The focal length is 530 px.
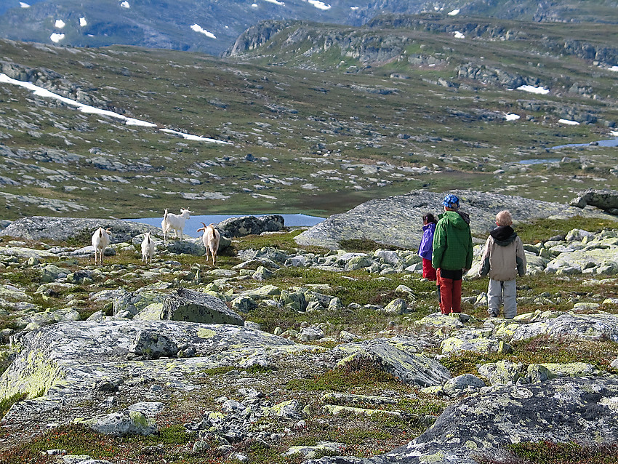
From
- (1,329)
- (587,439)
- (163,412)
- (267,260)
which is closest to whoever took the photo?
(587,439)

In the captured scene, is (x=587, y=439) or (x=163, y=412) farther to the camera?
(x=163, y=412)

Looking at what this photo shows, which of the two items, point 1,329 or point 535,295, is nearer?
point 1,329

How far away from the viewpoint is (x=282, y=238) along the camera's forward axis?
157 ft

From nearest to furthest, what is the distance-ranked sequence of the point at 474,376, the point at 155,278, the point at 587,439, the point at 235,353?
the point at 587,439
the point at 474,376
the point at 235,353
the point at 155,278

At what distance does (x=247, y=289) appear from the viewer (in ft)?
78.4

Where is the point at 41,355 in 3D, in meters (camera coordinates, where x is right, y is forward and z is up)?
(-5.55, 11.05, -2.55)

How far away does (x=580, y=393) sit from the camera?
24.2 feet

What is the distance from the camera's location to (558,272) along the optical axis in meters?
27.0

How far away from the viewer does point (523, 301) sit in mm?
20719

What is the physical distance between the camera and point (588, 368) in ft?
33.4

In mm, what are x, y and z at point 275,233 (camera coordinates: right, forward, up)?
(-3411, 53812, -183)

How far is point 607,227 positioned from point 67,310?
47023 mm

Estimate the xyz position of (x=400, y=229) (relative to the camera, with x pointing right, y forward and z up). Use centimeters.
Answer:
(838, 4862, 23)

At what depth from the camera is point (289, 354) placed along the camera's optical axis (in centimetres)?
1174

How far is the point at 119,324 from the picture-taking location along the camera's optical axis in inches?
528

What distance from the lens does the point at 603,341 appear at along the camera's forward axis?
12.4 meters

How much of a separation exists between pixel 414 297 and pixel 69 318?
13089 millimetres

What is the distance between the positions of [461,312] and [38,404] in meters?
14.2

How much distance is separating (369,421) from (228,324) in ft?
25.1

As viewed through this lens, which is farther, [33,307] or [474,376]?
[33,307]

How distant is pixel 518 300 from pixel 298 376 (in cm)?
1340

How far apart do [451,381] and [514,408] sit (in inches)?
115
